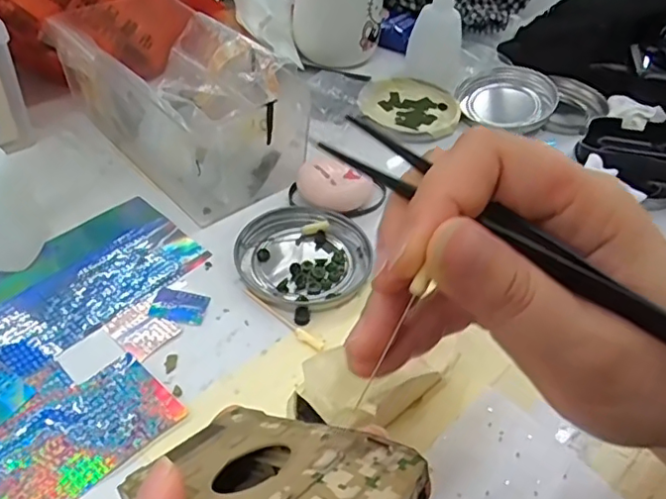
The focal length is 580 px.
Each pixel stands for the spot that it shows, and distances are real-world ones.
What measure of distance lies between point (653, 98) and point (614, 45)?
7.9cm

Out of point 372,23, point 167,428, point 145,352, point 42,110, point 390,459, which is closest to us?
point 390,459

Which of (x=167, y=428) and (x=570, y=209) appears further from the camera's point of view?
(x=167, y=428)

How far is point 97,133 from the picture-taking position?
0.422 meters

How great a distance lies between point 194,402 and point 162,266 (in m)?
0.092

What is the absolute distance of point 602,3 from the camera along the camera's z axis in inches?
21.63

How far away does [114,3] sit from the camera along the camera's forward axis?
0.423 m

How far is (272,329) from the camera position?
312mm

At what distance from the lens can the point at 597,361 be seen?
151 mm

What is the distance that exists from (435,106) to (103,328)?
1.023 feet

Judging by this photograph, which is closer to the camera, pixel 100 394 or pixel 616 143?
pixel 100 394

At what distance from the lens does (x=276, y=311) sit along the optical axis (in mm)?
319

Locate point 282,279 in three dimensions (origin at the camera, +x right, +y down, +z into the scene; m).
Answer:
(-0.029, 0.017, 0.335)

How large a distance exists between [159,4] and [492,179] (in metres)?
0.383

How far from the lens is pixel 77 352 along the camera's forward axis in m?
0.293

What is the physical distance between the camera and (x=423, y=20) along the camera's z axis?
47.1 cm

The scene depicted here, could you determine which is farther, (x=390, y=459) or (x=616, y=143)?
(x=616, y=143)

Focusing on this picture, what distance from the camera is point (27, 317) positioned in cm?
30.4

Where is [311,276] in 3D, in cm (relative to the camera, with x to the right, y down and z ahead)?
(-1.2, 1.6, 33.7)

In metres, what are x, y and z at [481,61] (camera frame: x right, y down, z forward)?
(0.131, -0.166, 0.515)

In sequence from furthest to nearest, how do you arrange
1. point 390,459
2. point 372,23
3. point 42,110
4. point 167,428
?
point 372,23, point 42,110, point 167,428, point 390,459

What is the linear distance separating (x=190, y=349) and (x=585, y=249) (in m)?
0.206

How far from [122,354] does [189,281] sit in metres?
0.057
